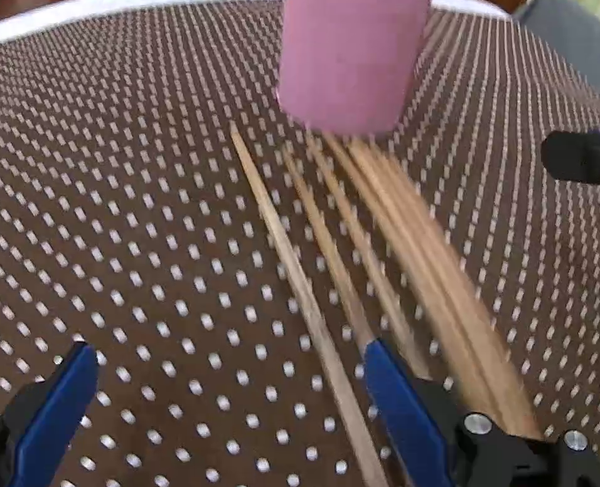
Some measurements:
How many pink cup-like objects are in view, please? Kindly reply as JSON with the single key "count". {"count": 1}
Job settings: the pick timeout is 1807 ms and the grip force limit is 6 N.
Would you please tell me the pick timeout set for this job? The pick timeout is set to 1807 ms.
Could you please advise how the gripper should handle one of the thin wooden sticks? Please close the fingers gently across the stick's narrow width, near its middle, so that it stays balanced and doesn't snap.
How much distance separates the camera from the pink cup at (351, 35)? 164 mm
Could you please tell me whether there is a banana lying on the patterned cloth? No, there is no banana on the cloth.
